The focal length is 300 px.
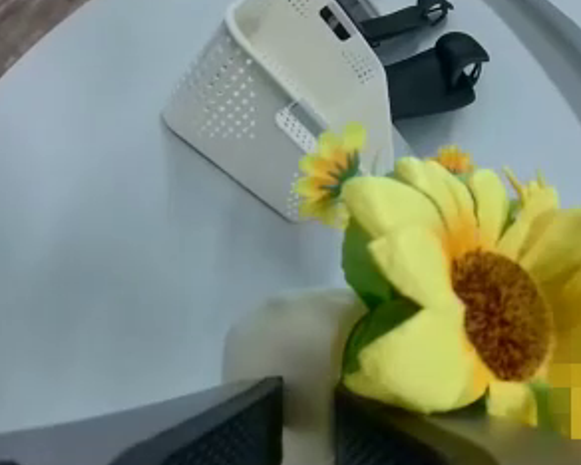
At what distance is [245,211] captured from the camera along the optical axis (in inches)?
13.39

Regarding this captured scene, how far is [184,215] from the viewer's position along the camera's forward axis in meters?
0.284

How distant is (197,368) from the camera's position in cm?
24.5

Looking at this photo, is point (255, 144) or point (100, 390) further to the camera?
point (255, 144)

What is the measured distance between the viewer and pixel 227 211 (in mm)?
322

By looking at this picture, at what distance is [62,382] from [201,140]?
0.787ft

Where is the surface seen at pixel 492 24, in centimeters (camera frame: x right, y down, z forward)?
(91.9, -98.3, 105.6)

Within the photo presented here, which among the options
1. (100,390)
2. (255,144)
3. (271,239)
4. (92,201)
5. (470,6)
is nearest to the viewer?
(100,390)

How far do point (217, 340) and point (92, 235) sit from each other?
142 millimetres

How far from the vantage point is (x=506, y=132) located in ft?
2.762

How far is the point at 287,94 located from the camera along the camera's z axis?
0.223 m

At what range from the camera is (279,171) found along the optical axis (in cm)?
30.5

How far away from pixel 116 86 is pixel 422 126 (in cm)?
116.1

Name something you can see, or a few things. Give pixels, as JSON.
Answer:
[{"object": "flowers", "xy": [490, 310]}, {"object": "cream pot", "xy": [281, 326]}]

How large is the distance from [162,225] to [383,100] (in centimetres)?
37.8

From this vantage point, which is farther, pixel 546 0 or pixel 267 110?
pixel 546 0

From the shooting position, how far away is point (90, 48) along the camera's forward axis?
0.251 meters

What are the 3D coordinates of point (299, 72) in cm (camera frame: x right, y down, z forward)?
(1.3, -29.2, 51.0)
